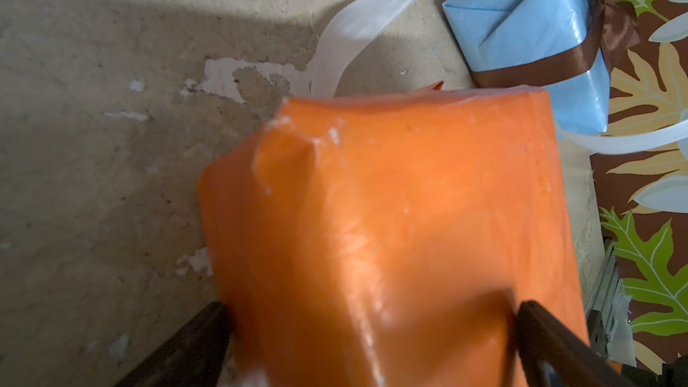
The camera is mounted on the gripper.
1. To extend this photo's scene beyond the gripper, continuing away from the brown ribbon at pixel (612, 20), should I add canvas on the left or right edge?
left
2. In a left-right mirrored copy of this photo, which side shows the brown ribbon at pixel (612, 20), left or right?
left
